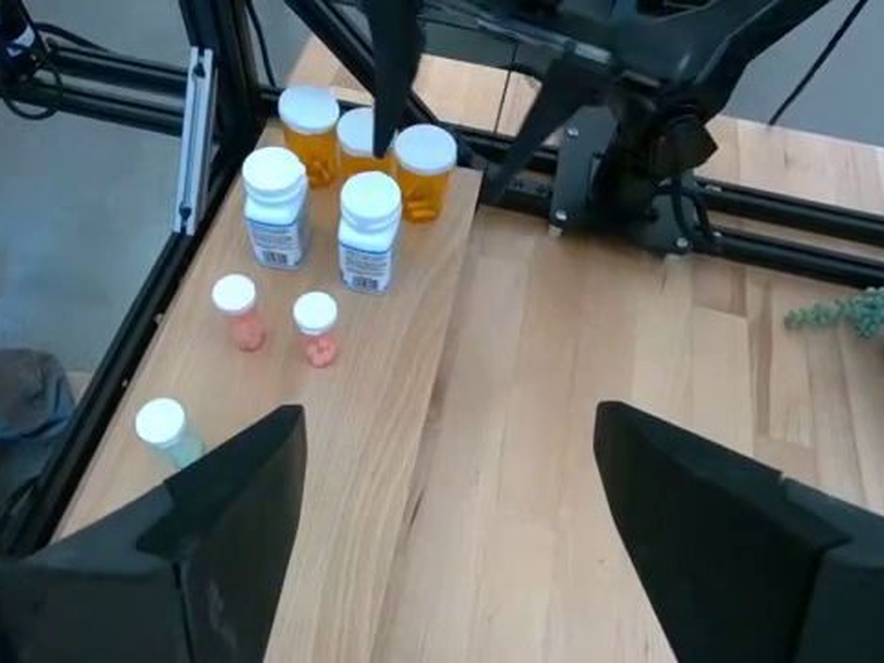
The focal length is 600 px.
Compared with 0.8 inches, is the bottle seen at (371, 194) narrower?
nope
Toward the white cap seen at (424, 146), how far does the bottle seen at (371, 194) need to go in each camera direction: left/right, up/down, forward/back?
right: 1.4 inches, up: 1.9 inches and forward: 2.1 inches
